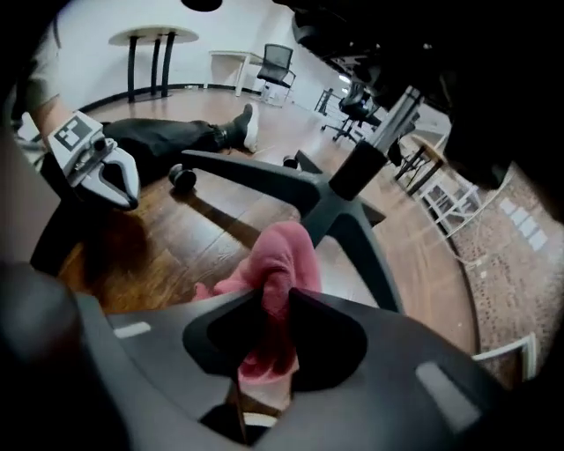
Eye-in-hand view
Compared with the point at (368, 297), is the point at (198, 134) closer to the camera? No.
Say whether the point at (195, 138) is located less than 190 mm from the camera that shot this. No.
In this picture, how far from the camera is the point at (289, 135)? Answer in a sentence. It's 901 mm away.
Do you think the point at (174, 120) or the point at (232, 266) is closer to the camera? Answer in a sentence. Pretty sure it's the point at (232, 266).
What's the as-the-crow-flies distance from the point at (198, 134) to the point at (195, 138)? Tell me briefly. Close to 23 mm.
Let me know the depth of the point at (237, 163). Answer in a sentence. I'd estimate 222 mm.
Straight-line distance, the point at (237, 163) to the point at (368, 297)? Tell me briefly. ~450 mm
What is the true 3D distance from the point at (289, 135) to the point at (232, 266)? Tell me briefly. Around 1008 mm, point to point.
